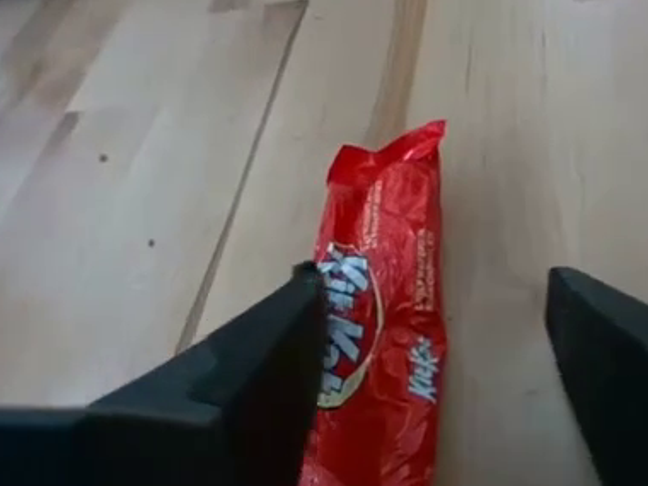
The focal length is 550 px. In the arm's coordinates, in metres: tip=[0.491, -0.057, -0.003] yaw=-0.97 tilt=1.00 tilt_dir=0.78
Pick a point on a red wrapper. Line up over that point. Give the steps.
Red wrapper: at (379, 236)
Where the gripper would land: (441, 292)
Offset right in the picture ≈ -0.008 m
Offset up in the picture ≈ 0.004 m
Picture right, in the arm's axes = (cos(yaw), sin(yaw)) = (cos(-0.97), sin(-0.97)) = (0.565, -0.825)
Picture up, in the arm's axes = (-sin(yaw), cos(yaw)) = (0.825, 0.565)
Move = offset right × picture right + offset up × picture up = -0.008 × (0.565, -0.825) + 0.004 × (0.825, 0.565) = (-0.001, 0.009) m
New position = tip + move = (0.491, -0.057) + (-0.001, 0.009) = (0.490, -0.048) m
Distance to move = √((-0.001)² + 0.009²) = 0.009 m
Already lined up (within 0.02 m)? 0.009 < 0.02, so yes
